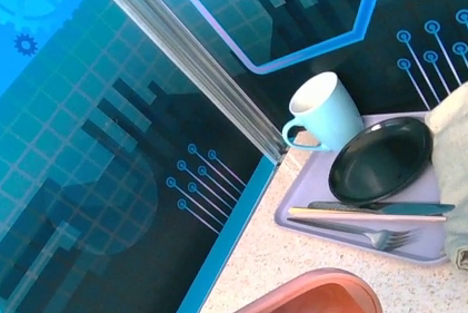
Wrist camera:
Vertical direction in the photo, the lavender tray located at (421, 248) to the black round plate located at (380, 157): up.
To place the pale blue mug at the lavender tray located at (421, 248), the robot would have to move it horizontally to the right in the image.
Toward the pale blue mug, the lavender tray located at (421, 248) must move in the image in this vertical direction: up.
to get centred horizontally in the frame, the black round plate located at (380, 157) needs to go left.
